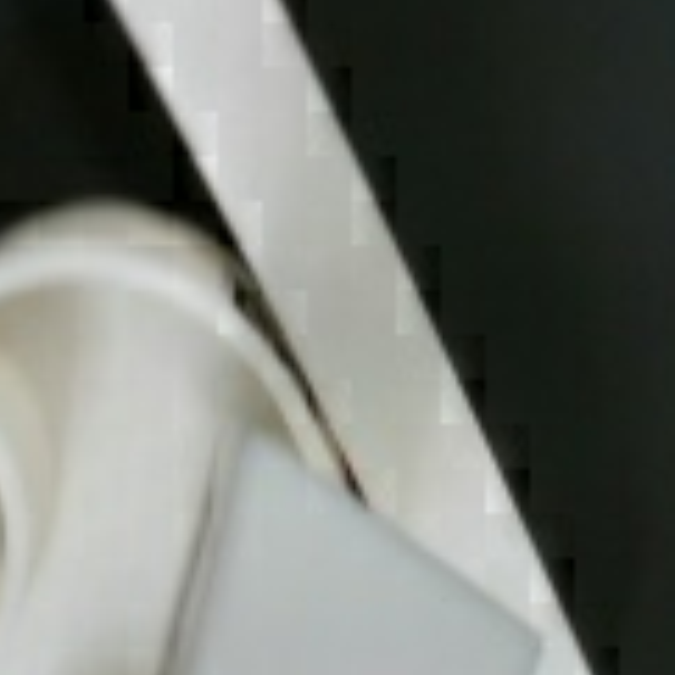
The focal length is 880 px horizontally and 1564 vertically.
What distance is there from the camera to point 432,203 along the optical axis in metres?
0.182

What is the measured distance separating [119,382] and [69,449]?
12mm

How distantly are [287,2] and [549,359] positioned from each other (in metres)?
0.070

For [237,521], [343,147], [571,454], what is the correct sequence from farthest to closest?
[571,454]
[343,147]
[237,521]

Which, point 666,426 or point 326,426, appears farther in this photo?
point 666,426

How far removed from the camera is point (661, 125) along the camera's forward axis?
7.26 inches

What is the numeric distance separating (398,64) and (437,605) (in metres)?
0.097

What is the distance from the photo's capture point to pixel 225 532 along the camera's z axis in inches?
3.62

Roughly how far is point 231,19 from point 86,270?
1.29 inches

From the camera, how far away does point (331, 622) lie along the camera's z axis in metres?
0.093

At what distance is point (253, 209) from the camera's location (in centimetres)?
14.9

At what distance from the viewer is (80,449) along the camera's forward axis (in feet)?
0.558

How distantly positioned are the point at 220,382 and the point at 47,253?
0.116 feet

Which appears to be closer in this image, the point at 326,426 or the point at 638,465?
the point at 326,426

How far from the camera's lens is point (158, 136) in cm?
17.5

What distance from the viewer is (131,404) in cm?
17.0

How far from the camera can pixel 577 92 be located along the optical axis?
0.182m

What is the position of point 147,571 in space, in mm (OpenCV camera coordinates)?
(-36, 25, 174)

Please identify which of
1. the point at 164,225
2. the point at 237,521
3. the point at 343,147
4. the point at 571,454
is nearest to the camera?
the point at 237,521

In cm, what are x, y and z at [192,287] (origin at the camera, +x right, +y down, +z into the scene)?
(-2.4, -0.5, 14.9)

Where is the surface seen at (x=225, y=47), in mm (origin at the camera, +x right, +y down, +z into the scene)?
(-18, -27, 146)

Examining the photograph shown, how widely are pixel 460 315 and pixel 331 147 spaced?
48 millimetres

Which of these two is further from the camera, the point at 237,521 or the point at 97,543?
the point at 97,543
